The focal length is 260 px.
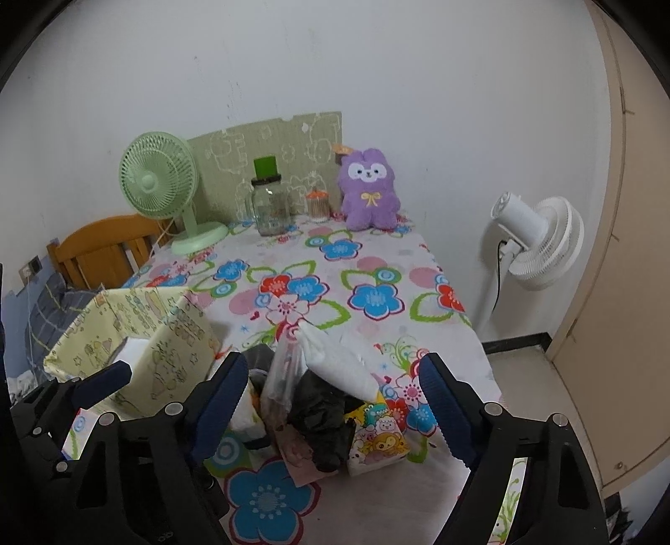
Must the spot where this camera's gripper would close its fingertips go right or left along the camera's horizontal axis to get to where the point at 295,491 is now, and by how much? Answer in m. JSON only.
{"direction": "left", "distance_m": 0.032}

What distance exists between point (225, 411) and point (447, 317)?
311 millimetres

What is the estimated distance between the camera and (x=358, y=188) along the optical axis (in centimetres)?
55.5

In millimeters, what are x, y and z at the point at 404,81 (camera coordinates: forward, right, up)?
(491, 185, 529)

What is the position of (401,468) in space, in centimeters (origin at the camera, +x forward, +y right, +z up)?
(17.6, 5.9, -15.5)

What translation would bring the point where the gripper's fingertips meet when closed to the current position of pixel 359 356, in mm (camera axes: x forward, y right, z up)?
(156, 28, -42)

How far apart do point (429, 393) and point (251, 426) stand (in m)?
0.126

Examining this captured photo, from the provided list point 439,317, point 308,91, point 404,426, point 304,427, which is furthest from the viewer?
point 308,91

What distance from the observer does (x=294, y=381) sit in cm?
21.9

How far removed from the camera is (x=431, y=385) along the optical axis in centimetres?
9.9

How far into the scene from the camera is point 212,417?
0.075 metres

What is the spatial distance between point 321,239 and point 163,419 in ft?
1.703

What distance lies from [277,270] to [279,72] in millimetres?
521

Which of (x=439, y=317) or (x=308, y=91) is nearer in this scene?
(x=439, y=317)

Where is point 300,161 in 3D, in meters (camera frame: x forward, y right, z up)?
(0.630, -0.087, 0.336)

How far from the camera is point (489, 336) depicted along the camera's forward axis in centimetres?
100.5

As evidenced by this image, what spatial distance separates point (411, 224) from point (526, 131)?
527 millimetres

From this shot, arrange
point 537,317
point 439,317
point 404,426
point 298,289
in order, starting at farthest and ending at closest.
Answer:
point 537,317, point 298,289, point 439,317, point 404,426

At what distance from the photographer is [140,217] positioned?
661 mm

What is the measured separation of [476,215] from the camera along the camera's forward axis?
69.3 cm

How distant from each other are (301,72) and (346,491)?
2.584 feet

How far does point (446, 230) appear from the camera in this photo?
2.389 feet

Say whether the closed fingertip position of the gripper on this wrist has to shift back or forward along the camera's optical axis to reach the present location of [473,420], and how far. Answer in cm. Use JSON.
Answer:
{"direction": "back", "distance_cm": 6.4}

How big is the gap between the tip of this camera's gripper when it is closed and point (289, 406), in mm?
92

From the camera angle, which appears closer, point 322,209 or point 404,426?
point 404,426

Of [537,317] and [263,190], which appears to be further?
[537,317]

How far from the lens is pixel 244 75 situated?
18.87 inches
